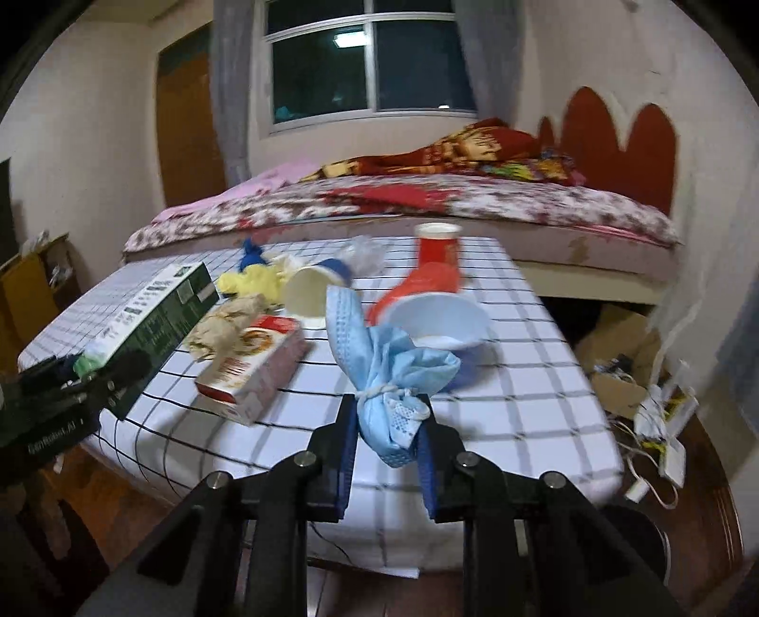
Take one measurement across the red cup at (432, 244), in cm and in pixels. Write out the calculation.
Actual span: about 5.0 cm
Edges: (417, 243), (458, 246)
Span in pixels = sqrt((458 - 417)^2 + (246 - 243)^2) = 41 px
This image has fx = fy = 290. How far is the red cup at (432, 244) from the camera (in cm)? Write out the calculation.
Depth = focal length * actual span / span in pixels = 290 * 5.0 / 41 = 35.4 cm
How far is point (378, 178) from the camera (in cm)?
104.0
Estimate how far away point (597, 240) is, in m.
0.59
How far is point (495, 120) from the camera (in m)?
1.34
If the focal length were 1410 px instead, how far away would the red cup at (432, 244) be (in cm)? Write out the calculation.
Depth = focal length * actual span / span in pixels = 1410 * 5.0 / 41 = 172.0 cm
